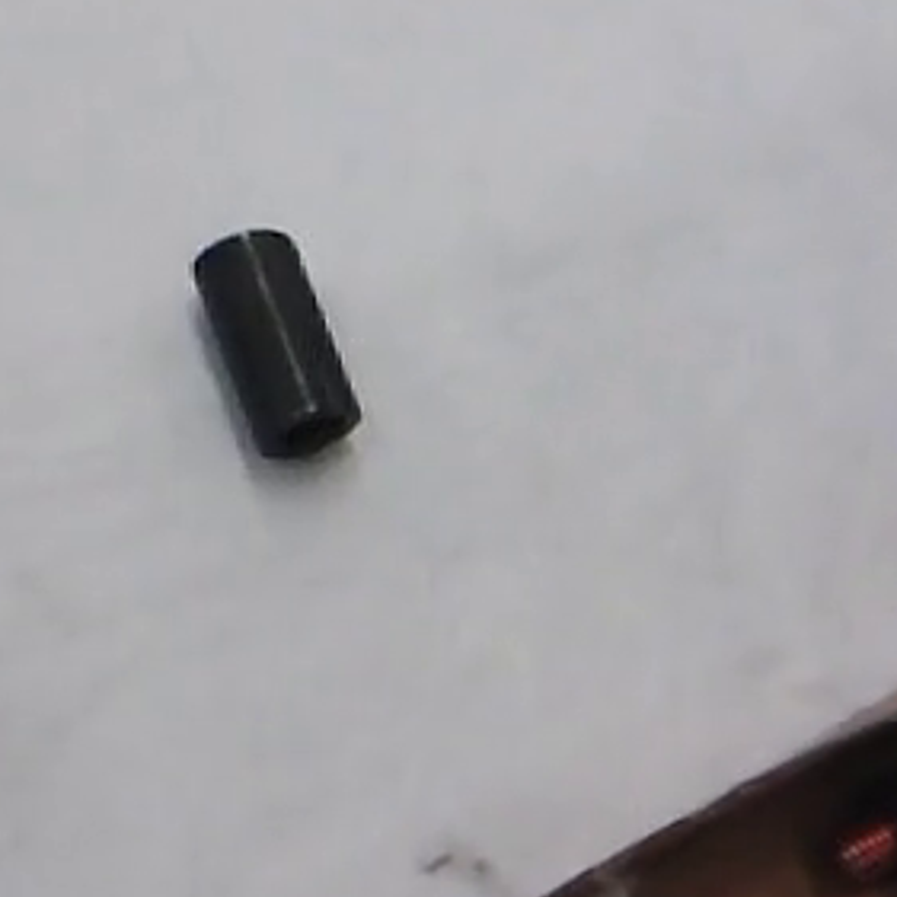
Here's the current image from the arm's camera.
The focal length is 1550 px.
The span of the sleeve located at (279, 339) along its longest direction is 0.03 m.
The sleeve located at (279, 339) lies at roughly 0.22 m from the camera.
